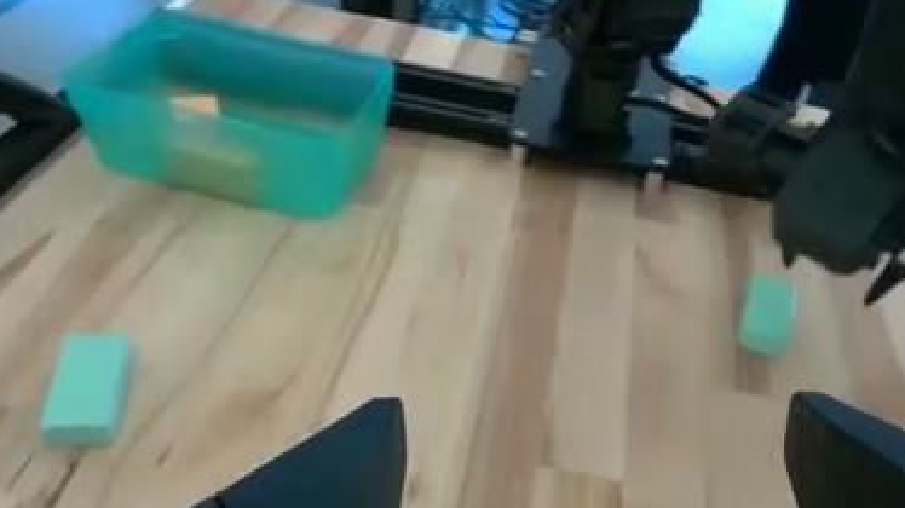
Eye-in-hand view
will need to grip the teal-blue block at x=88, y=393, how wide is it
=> 3.5 centimeters
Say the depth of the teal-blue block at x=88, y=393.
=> 37.5 centimeters
